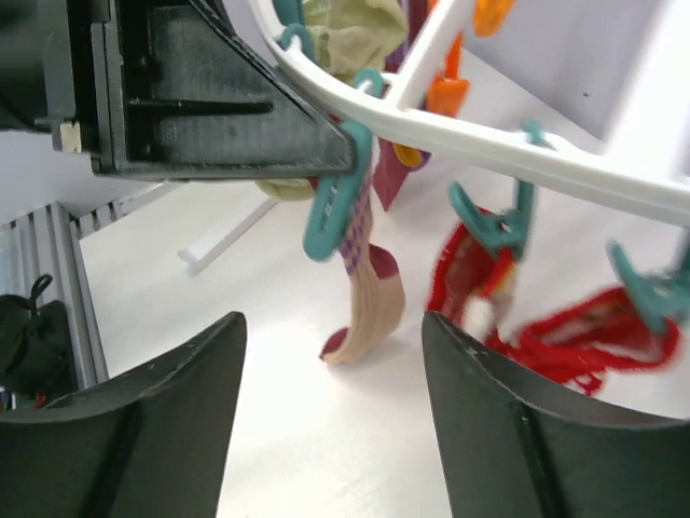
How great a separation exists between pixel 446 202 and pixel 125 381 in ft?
1.691

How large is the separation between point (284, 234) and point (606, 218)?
0.403 meters

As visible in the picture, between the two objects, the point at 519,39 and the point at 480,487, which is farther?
the point at 519,39

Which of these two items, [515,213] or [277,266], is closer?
[515,213]

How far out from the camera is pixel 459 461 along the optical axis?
0.340 feet

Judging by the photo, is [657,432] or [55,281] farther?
[55,281]

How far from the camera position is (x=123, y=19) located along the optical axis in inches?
5.44

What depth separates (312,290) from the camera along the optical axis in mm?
522

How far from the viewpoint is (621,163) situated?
4.67 inches

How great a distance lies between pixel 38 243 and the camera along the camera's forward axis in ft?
2.137

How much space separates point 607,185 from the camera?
120 mm

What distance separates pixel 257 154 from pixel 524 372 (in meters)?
0.114

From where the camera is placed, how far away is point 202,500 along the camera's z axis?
10.0cm

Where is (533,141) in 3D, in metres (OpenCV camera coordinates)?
(0.058, -0.037, 0.128)

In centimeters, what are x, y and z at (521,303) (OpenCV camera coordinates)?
(19.5, 4.5, 46.5)

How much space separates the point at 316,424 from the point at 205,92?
367mm

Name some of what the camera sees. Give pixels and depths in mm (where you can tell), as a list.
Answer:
- beige sock (372, 309)
- red patterned sock (474, 271): 179 mm

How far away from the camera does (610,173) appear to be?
0.117m
